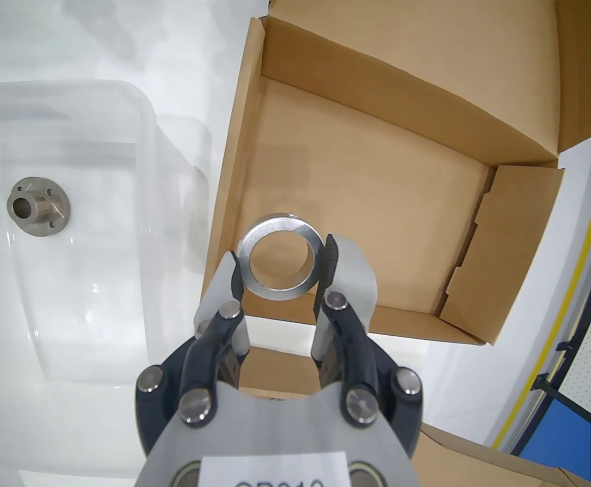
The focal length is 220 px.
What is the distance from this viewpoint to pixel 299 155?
224mm

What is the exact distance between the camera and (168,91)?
0.194 m

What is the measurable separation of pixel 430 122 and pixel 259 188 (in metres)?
0.181

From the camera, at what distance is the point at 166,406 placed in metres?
0.062

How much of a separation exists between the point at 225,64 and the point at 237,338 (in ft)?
0.777

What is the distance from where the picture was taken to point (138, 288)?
9.16 inches

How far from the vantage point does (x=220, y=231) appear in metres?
0.167

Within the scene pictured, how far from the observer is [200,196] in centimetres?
22.0

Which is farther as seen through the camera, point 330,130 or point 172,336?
point 172,336

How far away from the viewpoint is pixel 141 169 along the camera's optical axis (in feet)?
0.677

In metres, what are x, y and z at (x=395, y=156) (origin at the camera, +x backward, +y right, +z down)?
(-0.239, 0.116, -0.097)

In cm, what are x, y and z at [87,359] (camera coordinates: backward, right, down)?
(-24.1, -23.5, 13.2)

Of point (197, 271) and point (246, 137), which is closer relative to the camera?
point (246, 137)

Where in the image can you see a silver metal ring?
[278, 224]

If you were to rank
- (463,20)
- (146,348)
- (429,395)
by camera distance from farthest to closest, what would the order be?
(429,395), (146,348), (463,20)

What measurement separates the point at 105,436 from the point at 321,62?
0.487 meters

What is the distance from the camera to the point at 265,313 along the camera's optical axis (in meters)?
0.199

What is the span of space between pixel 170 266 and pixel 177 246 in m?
0.023
